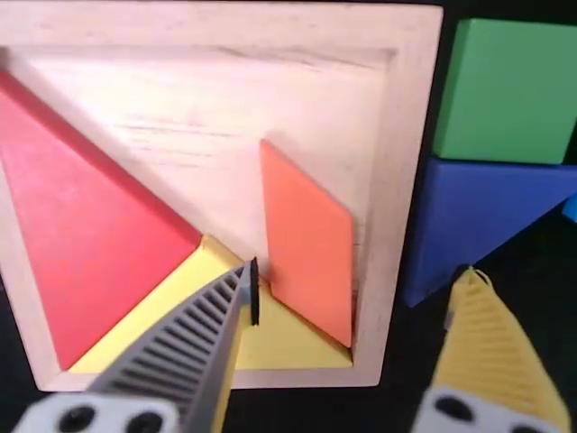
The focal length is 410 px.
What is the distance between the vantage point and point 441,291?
0.455ft

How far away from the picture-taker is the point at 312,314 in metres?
0.137

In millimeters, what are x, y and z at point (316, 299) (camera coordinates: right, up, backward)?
(12, -29, -134)

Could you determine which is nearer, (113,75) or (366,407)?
(113,75)

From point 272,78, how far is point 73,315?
9.5cm

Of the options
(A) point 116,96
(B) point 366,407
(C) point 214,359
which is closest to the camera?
(C) point 214,359

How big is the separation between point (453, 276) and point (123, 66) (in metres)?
0.113

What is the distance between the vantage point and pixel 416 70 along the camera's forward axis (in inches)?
4.13

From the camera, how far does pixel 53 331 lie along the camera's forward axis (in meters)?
0.133

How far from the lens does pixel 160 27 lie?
102 millimetres

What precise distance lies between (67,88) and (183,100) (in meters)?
0.030

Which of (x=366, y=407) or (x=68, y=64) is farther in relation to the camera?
(x=366, y=407)

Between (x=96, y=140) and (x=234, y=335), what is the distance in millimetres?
65

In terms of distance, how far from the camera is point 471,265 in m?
0.128

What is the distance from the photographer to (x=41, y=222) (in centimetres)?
11.8

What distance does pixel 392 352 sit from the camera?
0.487 ft

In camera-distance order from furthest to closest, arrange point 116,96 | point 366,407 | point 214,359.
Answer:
point 366,407 → point 116,96 → point 214,359

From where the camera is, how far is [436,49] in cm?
10.2

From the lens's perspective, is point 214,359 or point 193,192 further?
point 193,192

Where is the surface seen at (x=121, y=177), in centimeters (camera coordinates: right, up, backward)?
(-4.4, 1.0, -11.5)

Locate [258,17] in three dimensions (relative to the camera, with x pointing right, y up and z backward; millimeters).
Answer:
(-5, 47, -101)

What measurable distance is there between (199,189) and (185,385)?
2.24 inches

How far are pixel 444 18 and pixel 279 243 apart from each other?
76 millimetres
